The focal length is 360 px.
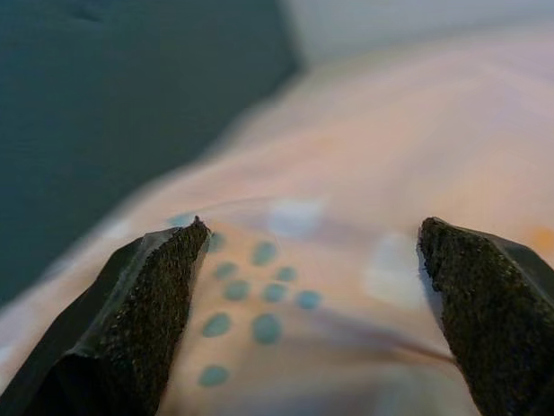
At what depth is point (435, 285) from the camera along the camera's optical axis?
0.310 ft

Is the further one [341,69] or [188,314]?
[341,69]

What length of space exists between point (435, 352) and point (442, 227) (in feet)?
0.100

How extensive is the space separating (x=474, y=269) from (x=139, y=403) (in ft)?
0.241

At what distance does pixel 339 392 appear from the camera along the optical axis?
77 millimetres

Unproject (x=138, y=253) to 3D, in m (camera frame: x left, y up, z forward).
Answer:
(0.030, -0.010, 0.077)

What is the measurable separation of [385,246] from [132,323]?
0.243 ft

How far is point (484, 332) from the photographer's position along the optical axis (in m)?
0.074

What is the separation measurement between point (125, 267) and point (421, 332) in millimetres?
70

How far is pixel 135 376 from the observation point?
2.58 inches

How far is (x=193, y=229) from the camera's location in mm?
97

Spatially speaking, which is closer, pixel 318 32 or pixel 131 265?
pixel 131 265

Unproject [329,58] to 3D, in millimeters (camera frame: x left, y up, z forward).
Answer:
(-121, 343, 829)

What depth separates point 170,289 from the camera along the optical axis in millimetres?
82

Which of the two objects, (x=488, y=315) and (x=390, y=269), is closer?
(x=488, y=315)

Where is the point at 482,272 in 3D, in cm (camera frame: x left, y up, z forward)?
(-4.3, -1.4, 7.6)

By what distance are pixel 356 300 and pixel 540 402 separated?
4.2 cm

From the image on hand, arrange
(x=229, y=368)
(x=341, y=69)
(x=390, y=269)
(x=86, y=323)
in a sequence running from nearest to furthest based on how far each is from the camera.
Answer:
(x=86, y=323) < (x=229, y=368) < (x=390, y=269) < (x=341, y=69)

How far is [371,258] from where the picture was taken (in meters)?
0.107

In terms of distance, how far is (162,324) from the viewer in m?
0.077

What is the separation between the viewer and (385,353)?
84mm

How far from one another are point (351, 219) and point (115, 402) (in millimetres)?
82

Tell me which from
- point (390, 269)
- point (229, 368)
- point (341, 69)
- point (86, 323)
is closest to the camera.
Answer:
point (86, 323)
